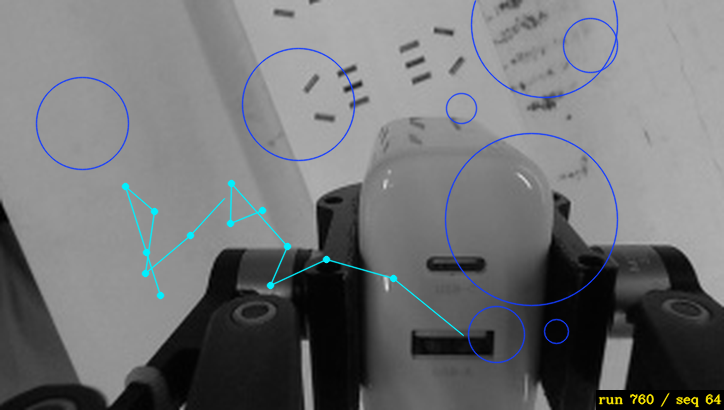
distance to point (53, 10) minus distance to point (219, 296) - 14.5 cm
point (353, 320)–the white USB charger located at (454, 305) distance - 1.7 cm
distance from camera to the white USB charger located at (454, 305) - 8.6 cm
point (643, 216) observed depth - 22.4 cm
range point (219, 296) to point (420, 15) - 14.7 cm
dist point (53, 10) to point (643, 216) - 27.2 cm
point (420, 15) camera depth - 19.4 cm
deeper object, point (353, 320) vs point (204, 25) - point (204, 25)
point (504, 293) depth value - 8.5 cm
